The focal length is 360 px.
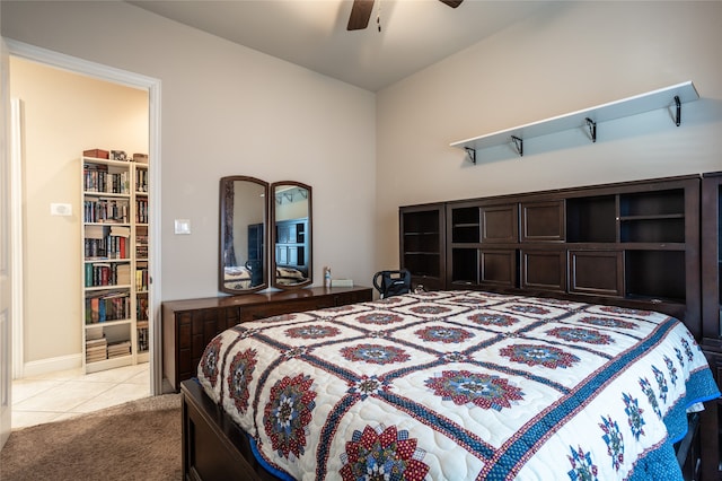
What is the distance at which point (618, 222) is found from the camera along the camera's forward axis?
2.24 meters

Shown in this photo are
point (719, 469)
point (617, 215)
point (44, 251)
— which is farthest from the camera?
point (44, 251)

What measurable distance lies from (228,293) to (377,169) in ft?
7.43

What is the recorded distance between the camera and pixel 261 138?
347cm

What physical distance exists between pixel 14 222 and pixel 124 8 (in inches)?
80.9

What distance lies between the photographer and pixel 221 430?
1.30m

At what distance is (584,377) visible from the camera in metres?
1.01

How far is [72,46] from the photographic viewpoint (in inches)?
99.0

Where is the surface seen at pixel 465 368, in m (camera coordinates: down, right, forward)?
(0.39, 0.32, 1.09)

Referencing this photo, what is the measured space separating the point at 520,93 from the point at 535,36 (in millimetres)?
436

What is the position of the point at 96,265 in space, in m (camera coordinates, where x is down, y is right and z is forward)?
(0.24, -2.55, 3.44)

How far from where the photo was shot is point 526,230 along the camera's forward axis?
271cm

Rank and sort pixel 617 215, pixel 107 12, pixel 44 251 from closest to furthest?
pixel 617 215, pixel 107 12, pixel 44 251

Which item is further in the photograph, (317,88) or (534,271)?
(317,88)

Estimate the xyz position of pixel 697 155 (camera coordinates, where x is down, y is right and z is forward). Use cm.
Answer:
(-52, 206, 218)

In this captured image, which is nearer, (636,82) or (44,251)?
(636,82)

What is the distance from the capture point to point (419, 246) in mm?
3768

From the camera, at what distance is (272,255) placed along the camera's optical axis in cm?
349

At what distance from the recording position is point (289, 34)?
10.3ft

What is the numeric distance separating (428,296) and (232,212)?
75.4 inches

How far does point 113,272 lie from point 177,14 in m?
2.44

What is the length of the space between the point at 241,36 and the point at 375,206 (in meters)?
2.22

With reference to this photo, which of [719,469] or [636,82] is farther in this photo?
[636,82]
